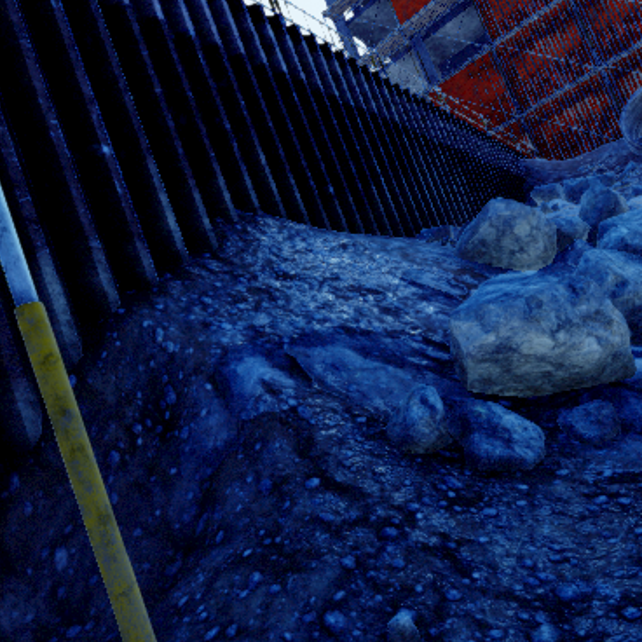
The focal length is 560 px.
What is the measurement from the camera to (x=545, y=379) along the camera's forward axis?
363 cm

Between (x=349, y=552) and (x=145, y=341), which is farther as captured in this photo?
(x=145, y=341)

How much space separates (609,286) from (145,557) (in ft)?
15.3

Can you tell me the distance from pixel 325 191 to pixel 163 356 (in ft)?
16.6

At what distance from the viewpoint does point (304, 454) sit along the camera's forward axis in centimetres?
331

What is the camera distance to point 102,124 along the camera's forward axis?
556 centimetres

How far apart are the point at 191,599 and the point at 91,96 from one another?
4.89m

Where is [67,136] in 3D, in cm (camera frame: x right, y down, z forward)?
(-239, -172, 536)

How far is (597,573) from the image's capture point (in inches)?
84.7

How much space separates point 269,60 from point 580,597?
28.9 ft

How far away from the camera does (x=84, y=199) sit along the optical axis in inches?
200

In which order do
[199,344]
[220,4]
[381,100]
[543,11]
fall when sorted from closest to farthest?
1. [199,344]
2. [220,4]
3. [381,100]
4. [543,11]

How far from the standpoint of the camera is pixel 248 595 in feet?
8.03

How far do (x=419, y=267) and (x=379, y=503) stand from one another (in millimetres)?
4036

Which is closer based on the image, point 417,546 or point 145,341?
point 417,546

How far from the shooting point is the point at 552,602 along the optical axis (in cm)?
206

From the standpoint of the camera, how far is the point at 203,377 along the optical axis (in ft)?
13.5

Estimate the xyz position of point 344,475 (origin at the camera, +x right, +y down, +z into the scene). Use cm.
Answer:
(13, 87, 309)

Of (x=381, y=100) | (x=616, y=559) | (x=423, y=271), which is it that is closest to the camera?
(x=616, y=559)

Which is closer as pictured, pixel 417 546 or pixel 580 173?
pixel 417 546

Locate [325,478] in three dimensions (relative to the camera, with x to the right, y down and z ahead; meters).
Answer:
(0.02, 0.89, 3.07)

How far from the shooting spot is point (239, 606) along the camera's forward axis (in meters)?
2.41

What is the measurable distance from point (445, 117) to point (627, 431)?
14079mm
